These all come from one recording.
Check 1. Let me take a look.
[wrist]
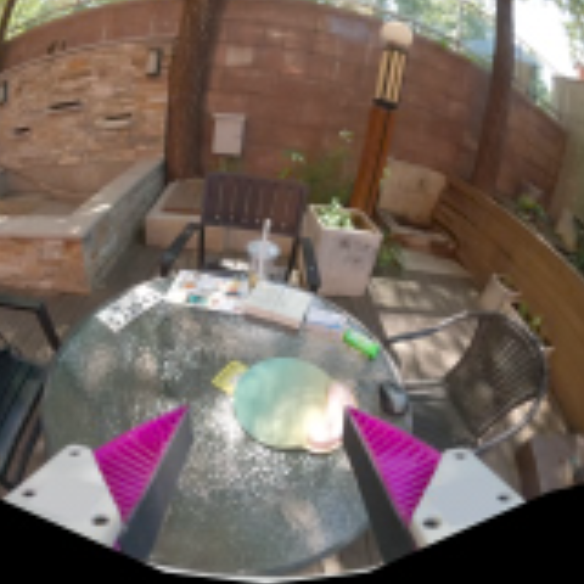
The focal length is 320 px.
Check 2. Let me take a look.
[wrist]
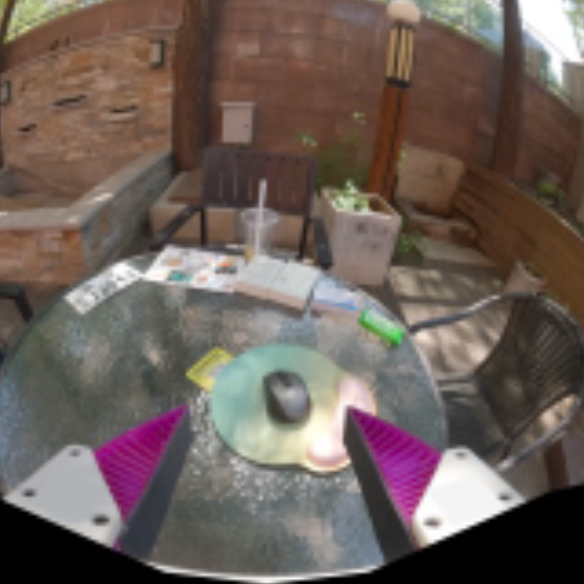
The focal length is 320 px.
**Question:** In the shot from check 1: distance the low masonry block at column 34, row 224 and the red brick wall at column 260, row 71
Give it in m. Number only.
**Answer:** 2.67

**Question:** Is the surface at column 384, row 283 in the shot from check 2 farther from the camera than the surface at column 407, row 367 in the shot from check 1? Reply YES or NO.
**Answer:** YES

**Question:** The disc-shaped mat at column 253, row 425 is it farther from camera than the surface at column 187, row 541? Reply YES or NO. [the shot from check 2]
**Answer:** YES

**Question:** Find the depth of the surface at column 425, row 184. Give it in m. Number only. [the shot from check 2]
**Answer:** 3.32

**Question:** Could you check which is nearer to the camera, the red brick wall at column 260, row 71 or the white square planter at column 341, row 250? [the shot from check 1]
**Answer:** white square planter

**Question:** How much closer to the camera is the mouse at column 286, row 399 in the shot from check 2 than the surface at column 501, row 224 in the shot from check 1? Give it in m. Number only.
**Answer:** 2.10

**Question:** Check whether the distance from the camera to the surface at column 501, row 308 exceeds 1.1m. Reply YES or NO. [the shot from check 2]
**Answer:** YES

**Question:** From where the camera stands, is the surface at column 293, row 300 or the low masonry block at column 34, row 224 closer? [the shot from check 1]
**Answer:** surface at column 293, row 300

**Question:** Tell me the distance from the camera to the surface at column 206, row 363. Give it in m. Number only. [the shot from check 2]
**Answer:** 0.50

